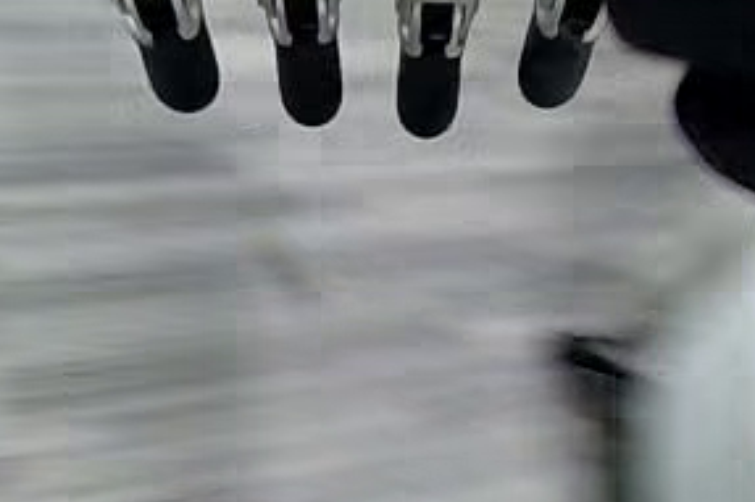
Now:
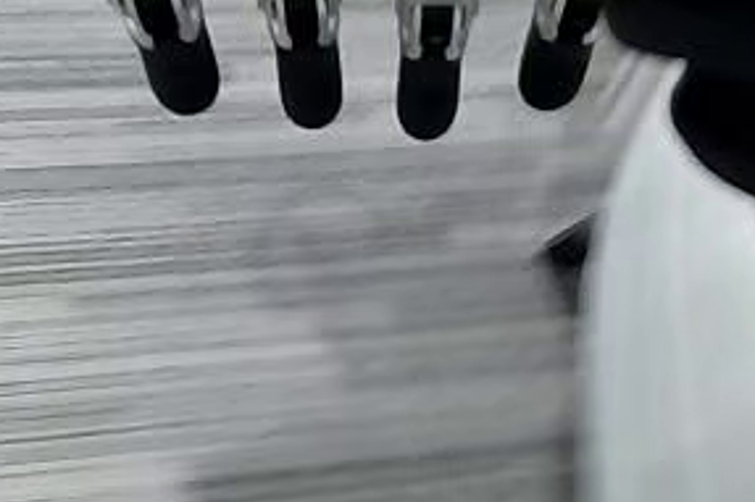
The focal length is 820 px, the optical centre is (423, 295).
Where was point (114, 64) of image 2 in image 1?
[162, 183]
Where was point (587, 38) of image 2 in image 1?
on the gripper
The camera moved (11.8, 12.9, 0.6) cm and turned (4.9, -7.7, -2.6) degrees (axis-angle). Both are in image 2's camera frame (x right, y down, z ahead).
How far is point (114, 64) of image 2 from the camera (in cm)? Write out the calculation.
Same point in image 1: (162, 183)
Lens distortion: small
Corrected for the turn = (162, 183) rotated by (-4.9, 7.7, 2.6) degrees = (284, 248)
Parallax in y = 248 - 64 = 184 px
Pixels from centre = 248 - 295 = -47 px
Depth = (focal length * move down - pixels from centre * move ahead) / parallax = (820 * 12.9 - (-47) * 0.6) / 184 = (10578 - (-28.2)) / 184 = 10606.2 / 184 = 57.6 cm
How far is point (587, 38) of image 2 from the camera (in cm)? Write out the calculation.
Same point in image 1: it moves with the camera, so can't triangulate
Depth: about 17.2 cm
